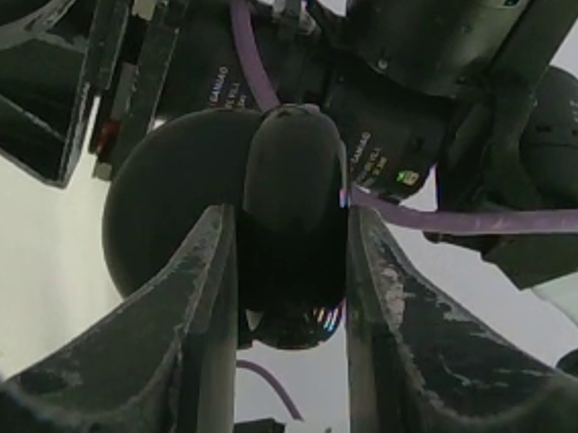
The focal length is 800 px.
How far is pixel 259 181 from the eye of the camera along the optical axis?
141 mm

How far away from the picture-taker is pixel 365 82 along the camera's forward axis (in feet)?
0.929

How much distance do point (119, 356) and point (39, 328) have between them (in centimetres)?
42.7

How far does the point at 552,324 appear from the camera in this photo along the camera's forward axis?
78.8 cm

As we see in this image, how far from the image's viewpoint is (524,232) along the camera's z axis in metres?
0.289

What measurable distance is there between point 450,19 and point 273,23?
68mm

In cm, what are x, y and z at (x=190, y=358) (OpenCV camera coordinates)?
(-1.0, 1.4, 8.3)

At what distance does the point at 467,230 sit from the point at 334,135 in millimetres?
150

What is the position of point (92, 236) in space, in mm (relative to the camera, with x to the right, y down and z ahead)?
(-137, 13, 565)

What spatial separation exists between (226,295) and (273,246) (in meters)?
0.040

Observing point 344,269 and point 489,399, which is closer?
point 489,399

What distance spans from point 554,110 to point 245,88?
0.395ft

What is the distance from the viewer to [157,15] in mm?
252

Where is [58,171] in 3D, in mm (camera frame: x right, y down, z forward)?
(-87, -17, 303)

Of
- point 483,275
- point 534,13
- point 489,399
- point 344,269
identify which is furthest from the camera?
point 483,275

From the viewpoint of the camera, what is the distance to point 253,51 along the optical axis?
274 mm

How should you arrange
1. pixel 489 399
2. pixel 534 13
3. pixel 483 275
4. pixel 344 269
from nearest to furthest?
pixel 489 399
pixel 344 269
pixel 534 13
pixel 483 275

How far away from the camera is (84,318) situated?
568mm

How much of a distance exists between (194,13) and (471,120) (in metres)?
0.108

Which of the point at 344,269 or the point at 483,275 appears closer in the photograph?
the point at 344,269

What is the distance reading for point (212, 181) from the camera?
0.507 ft

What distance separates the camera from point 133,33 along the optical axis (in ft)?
0.874
